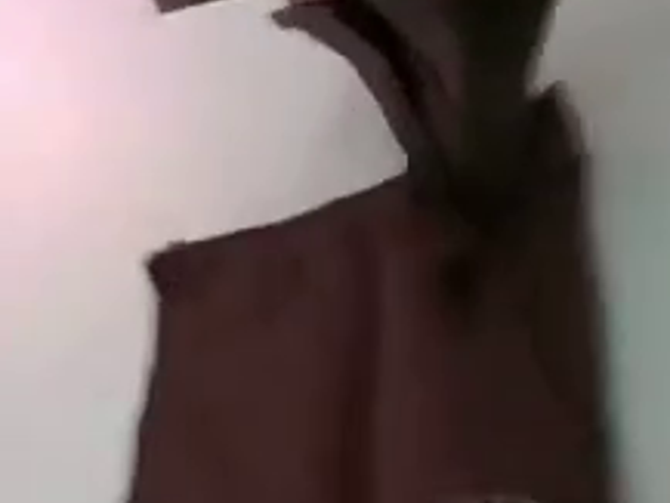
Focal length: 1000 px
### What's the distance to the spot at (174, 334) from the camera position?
Roughly 34.5 cm

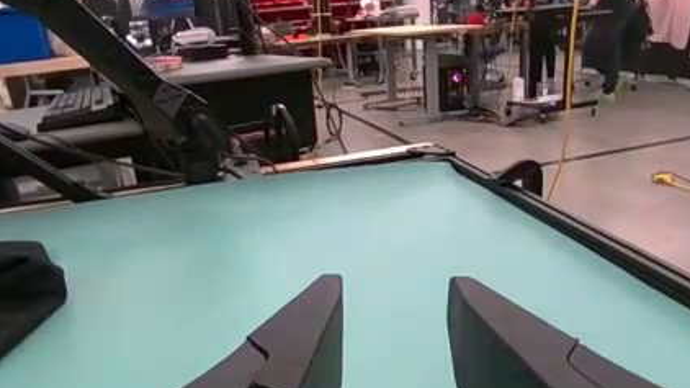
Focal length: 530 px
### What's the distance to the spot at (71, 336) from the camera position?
Roughly 42.9 cm

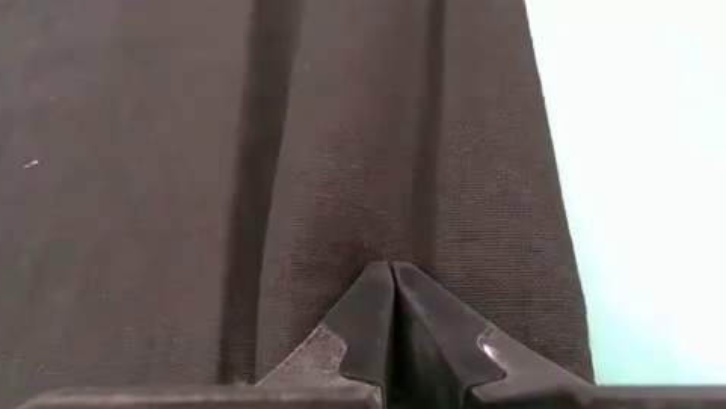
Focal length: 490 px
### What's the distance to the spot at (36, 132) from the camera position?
Roughly 17.8 cm

